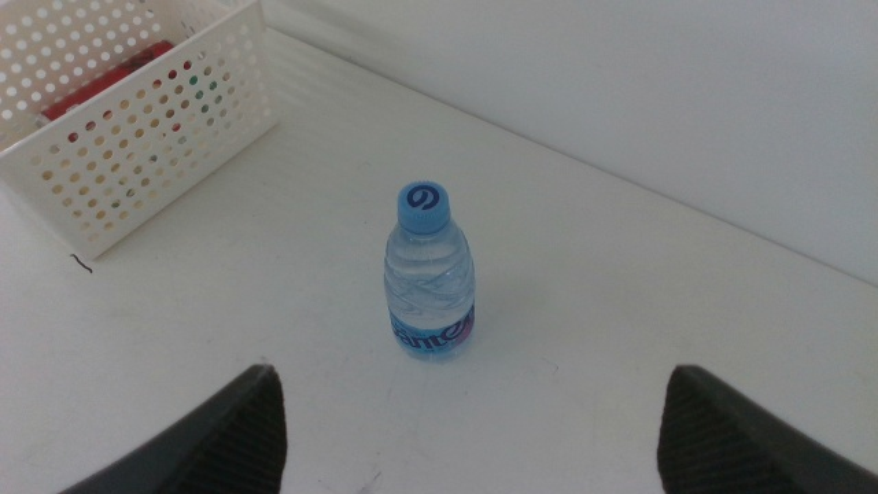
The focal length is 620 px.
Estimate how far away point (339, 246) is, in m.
0.569
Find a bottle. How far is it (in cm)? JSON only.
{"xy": [428, 260], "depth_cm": 39.7}
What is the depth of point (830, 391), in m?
0.477
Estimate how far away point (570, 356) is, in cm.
49.9
